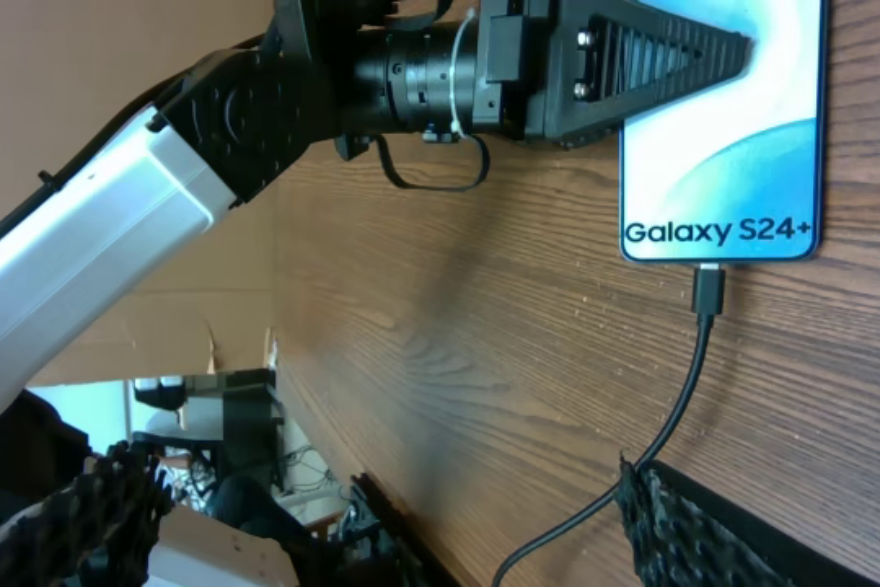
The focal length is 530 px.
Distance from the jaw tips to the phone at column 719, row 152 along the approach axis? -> Approx. 16.5cm.
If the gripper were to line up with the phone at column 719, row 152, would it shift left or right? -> Right.
